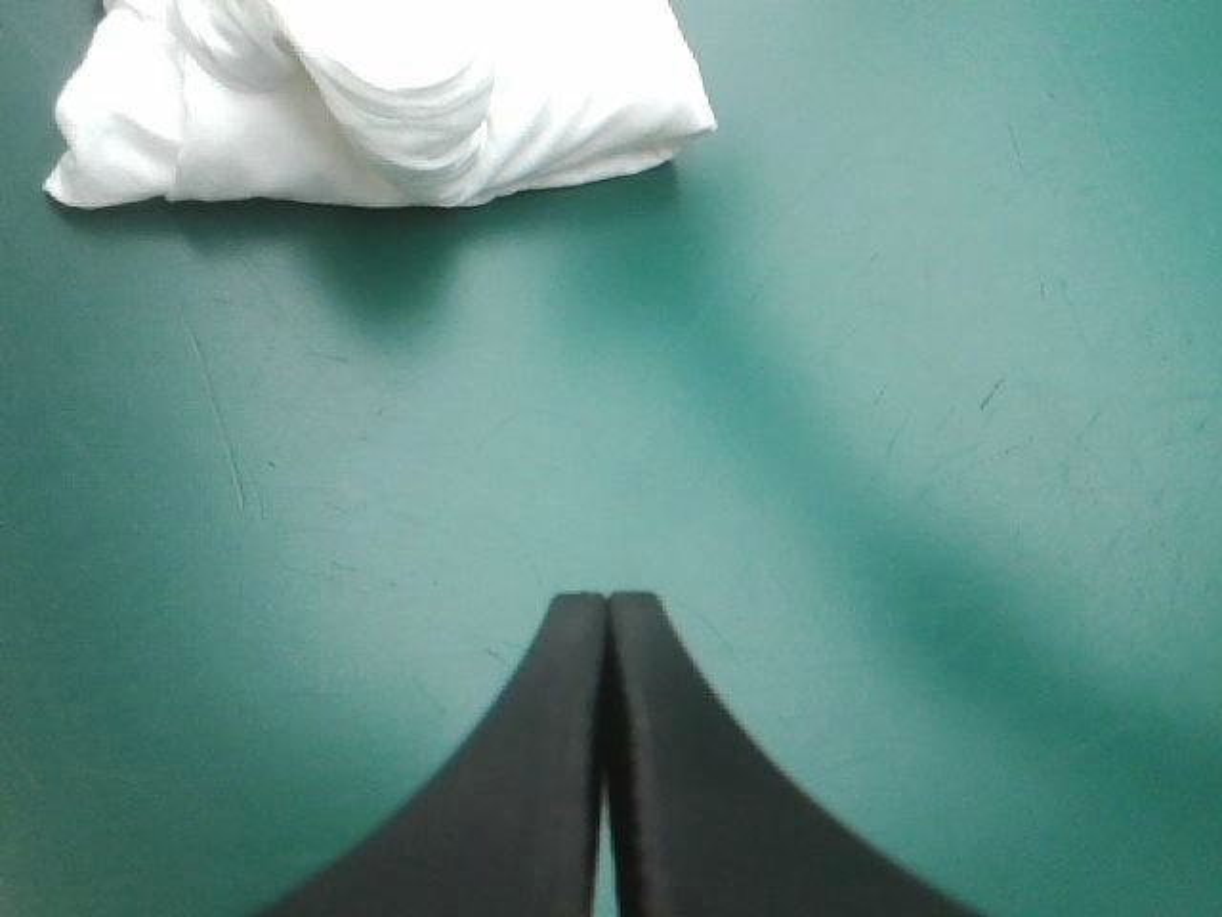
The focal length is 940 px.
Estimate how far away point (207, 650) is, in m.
0.31
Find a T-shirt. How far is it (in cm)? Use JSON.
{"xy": [382, 106], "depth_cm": 29.5}
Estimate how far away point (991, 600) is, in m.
0.38
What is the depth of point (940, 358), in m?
0.41
